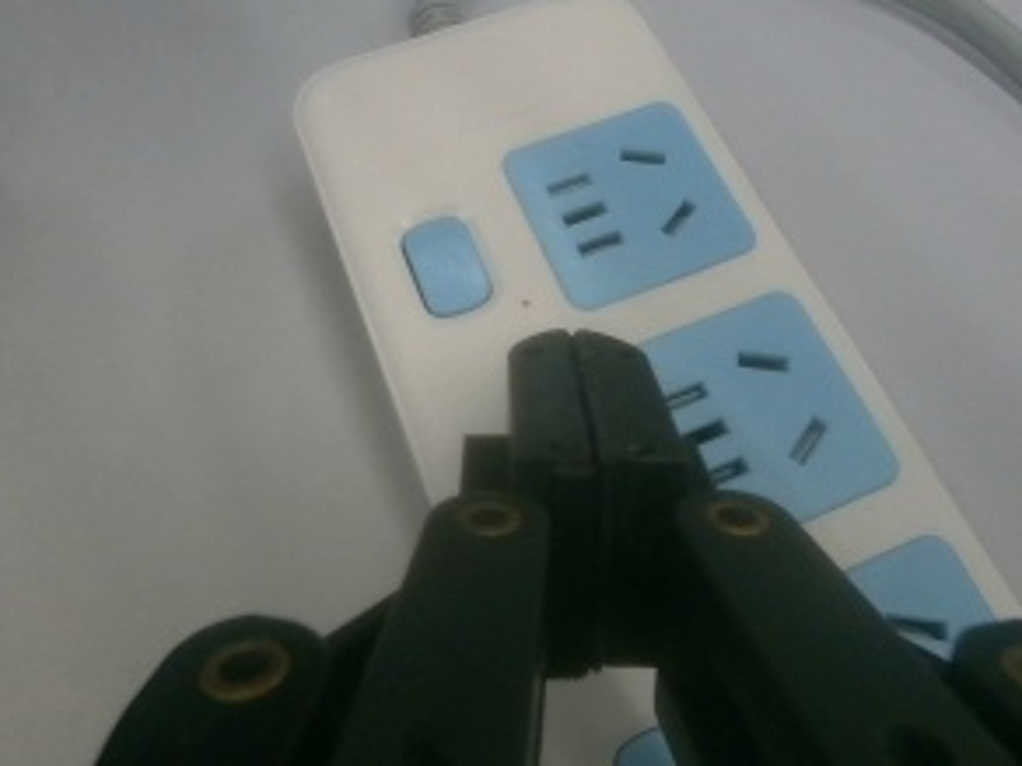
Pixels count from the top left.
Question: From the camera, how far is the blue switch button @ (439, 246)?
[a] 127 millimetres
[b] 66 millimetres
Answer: a

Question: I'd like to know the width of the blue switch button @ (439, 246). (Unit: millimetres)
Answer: 12 millimetres

